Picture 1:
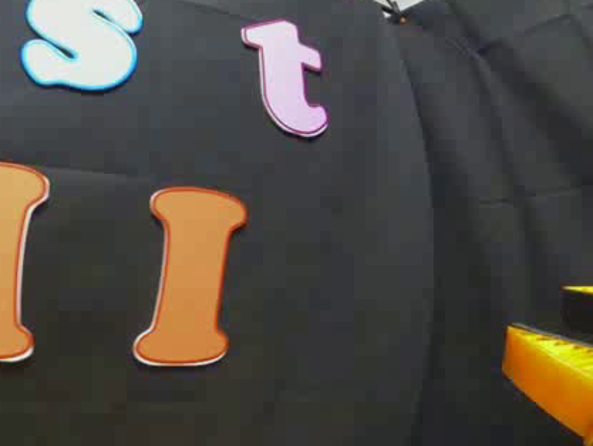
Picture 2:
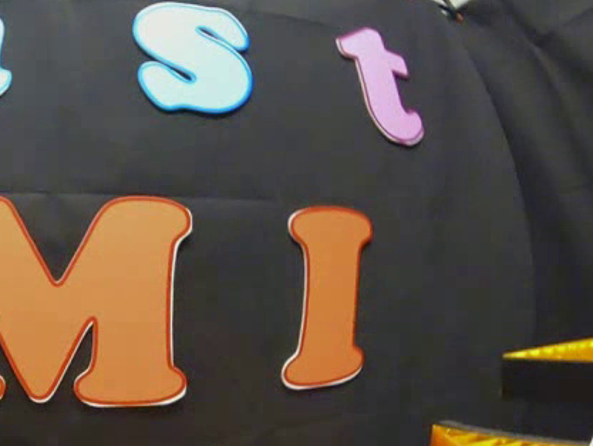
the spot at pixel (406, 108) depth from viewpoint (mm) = 911
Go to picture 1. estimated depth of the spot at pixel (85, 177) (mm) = 628
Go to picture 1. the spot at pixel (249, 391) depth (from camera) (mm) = 754
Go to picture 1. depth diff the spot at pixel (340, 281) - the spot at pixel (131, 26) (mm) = 176
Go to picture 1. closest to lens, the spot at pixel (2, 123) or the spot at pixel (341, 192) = spot at pixel (2, 123)
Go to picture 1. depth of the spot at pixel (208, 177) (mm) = 749
